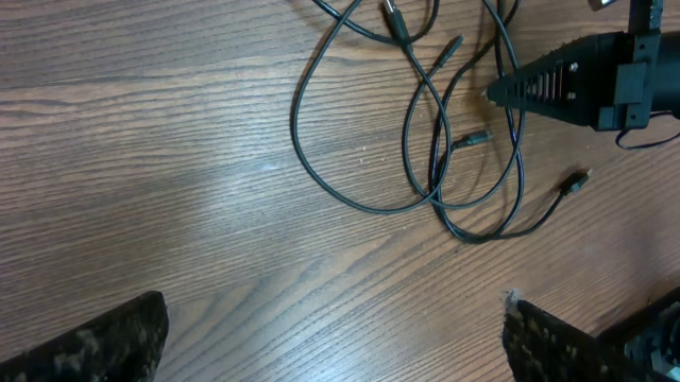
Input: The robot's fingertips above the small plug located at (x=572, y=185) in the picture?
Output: no
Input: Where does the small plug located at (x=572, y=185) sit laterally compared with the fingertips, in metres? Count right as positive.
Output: +0.255
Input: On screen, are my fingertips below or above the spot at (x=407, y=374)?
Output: above
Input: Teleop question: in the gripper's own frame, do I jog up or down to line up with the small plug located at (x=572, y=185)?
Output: down
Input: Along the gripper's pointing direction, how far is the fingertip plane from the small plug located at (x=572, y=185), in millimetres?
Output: 273
